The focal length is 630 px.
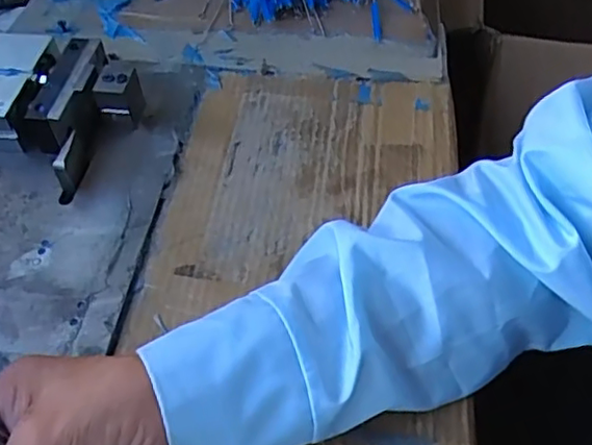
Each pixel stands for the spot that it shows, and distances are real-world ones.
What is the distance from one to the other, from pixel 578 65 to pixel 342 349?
0.483 metres

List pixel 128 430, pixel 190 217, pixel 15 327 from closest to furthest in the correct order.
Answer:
pixel 128 430 < pixel 15 327 < pixel 190 217

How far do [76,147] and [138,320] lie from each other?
0.463 feet

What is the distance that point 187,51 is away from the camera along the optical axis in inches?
21.66

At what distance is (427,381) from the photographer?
0.349 metres

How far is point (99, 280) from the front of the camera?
0.412 metres

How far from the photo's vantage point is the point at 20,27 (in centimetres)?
59.4

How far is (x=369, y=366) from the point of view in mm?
316

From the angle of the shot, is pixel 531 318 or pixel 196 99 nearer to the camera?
pixel 531 318

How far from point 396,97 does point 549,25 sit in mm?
570

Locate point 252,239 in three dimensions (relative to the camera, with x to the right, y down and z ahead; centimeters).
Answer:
(-3.1, 1.1, 43.7)

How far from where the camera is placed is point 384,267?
1.094 feet

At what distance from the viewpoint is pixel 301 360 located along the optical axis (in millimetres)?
307

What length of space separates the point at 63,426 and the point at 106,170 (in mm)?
240

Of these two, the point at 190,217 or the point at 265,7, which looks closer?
the point at 190,217

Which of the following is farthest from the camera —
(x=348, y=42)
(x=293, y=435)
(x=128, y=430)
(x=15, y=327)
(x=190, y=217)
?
(x=348, y=42)

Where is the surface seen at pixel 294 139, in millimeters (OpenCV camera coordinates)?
(-1, -66, 491)

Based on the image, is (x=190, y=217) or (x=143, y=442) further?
(x=190, y=217)

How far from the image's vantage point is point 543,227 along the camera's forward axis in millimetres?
345

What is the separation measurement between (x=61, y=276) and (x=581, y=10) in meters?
0.866

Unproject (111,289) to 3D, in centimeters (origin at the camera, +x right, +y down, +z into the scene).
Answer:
(-11.9, 4.2, 40.7)

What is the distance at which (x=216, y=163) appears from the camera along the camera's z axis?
47.5 centimetres

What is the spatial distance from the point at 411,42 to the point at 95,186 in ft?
0.988
